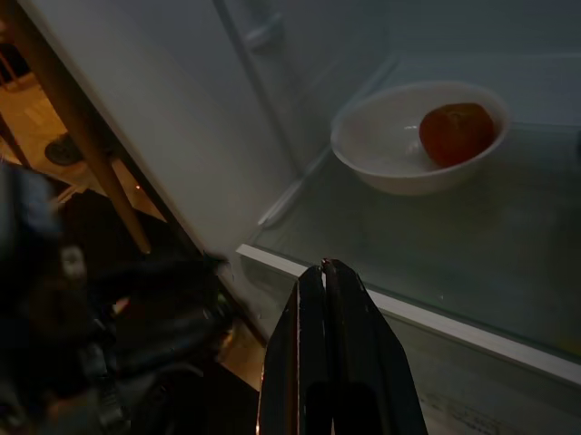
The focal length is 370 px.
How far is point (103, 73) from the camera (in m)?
0.25
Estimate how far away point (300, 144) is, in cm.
40.7
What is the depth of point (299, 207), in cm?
41.5
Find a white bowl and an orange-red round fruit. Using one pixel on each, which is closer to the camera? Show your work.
White bowl: pixel (364, 140), depth: about 38.4 cm
Orange-red round fruit: pixel (457, 131), depth: about 30.5 cm
Compare the depths: 30.5 < 38.4
Closer: orange-red round fruit
